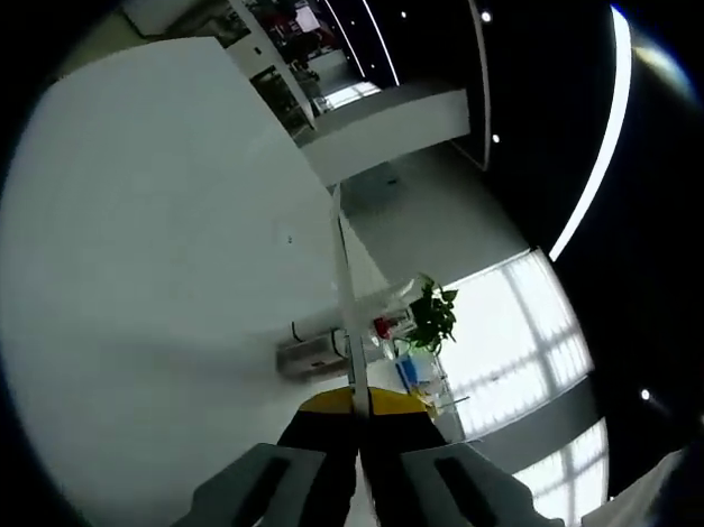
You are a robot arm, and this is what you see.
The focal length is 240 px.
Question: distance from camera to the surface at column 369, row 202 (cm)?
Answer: Approximately 333.7 cm.

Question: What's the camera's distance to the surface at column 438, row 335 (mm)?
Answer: Looks like 1066 mm.

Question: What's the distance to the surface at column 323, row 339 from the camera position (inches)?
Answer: That's 9.3 in.

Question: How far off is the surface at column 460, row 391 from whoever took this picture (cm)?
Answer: Around 202.5 cm.

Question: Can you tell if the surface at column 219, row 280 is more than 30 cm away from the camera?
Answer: No

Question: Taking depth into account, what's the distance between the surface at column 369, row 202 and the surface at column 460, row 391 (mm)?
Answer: Approximately 2720 mm.

